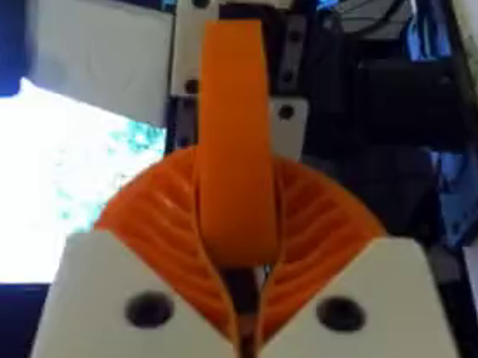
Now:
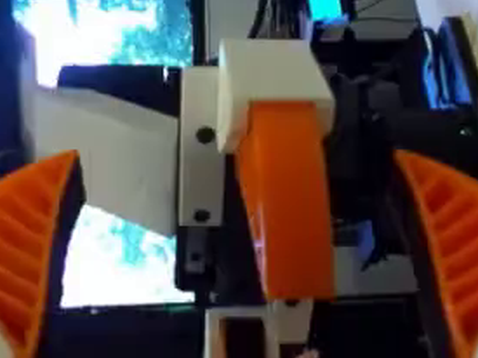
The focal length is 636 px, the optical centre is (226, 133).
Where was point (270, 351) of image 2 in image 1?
hidden
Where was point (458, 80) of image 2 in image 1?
[439, 36]
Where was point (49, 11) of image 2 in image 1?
out of view
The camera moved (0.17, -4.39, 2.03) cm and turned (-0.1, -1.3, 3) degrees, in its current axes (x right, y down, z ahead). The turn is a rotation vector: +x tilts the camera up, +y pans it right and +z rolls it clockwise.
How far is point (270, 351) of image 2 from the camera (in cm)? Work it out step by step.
Same point in image 1: hidden, so can't triangulate
Depth by eye ≈ 28.8 cm
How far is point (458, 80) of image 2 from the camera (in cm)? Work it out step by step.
Same point in image 1: (439, 36)
Lens distortion: small
Corrected for the turn = (439, 36) rotated by (0.1, 1.3, -3) degrees = (450, 23)
Disparity in y = 23 - 80 = -57 px
Pixels from centre = 23 - 133 = -110 px
Depth = (focal length * move down - pixels from centre * move ahead) / disparity = (636 * (-4.39) - (-110) * 2.03) / (-57) = (-2792.04 - (-223.3)) / (-57) = -2568.74 / (-57) = 45.1 cm
